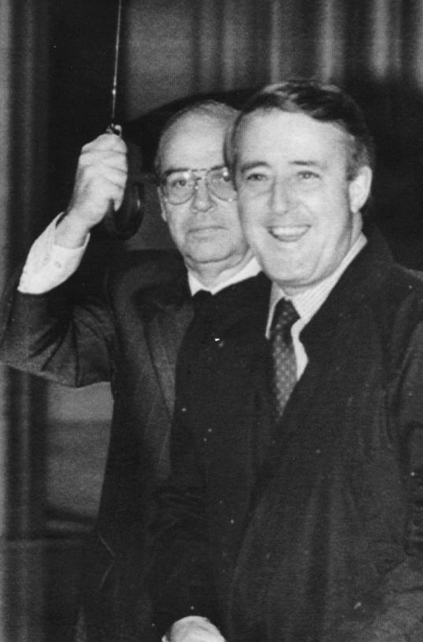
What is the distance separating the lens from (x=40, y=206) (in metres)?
4.42

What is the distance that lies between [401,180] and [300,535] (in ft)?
3.67

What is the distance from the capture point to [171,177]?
410 cm

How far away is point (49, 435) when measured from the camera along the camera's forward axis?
4.50m

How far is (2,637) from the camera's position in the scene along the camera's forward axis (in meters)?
4.56

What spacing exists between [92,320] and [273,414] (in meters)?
0.63

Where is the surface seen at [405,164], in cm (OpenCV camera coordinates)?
(58, -47, 428)

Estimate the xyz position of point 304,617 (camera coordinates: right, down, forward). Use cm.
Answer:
(25, 78, 388)

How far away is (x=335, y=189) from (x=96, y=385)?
951mm

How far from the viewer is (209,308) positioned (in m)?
4.07

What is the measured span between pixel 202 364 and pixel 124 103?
2.83 ft

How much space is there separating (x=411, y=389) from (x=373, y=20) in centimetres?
133

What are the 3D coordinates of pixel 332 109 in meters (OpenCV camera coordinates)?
(0.33, -0.58, 3.96)

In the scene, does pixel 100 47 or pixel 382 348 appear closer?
pixel 382 348

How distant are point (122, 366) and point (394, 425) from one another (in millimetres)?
862

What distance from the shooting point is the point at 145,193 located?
163 inches

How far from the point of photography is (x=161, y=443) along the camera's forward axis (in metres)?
4.12

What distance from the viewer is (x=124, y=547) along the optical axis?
4.21m

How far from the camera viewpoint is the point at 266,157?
12.6ft
